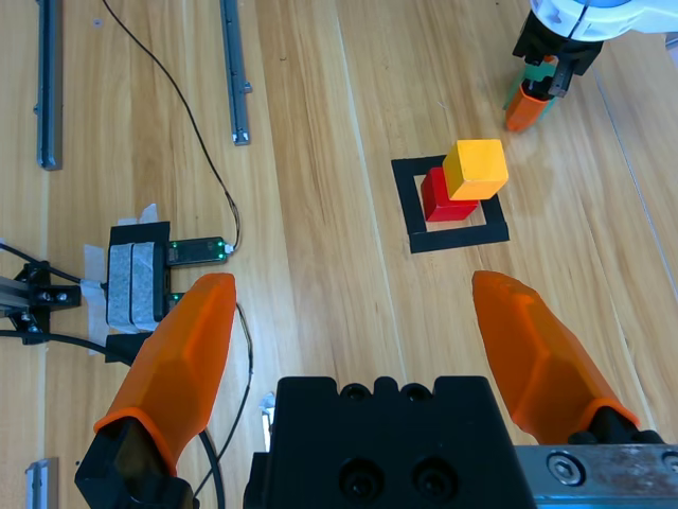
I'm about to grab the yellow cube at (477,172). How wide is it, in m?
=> Somewhere near 0.053 m.
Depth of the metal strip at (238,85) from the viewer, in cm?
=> The metal strip at (238,85) sits about 42.9 cm away.
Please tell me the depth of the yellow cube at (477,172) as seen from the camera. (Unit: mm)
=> The depth is 342 mm.
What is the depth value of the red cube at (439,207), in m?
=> 0.383 m from the camera.
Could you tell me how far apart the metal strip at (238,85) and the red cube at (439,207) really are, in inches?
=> About 9.5 in apart.
